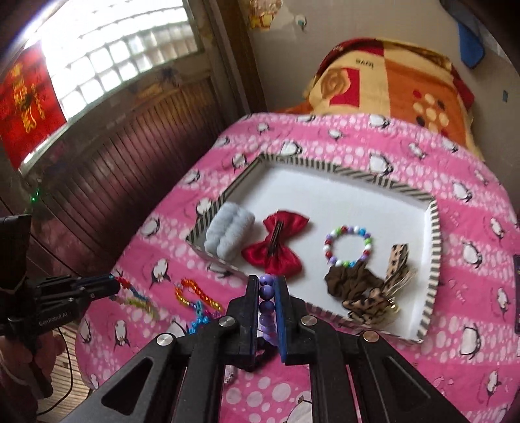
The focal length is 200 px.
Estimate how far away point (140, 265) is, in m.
0.312
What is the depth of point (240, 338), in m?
0.072
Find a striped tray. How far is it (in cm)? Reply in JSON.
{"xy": [434, 247], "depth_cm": 19.4}
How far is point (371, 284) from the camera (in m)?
0.197
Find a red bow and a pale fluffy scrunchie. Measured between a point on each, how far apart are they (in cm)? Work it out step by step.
Red bow: at (276, 247), depth ≈ 26.1 cm
Pale fluffy scrunchie: at (229, 239), depth ≈ 25.9 cm
Offset across the image ≈ 6.2 cm
Depth offset = 26.1 − 25.9 = 0.2 cm
Straight-line distance = √(offset across the image² + depth offset²) = √(6.2² + 0.2²) = 6.2 cm
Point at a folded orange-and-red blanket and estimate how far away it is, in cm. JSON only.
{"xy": [399, 84], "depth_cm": 33.8}
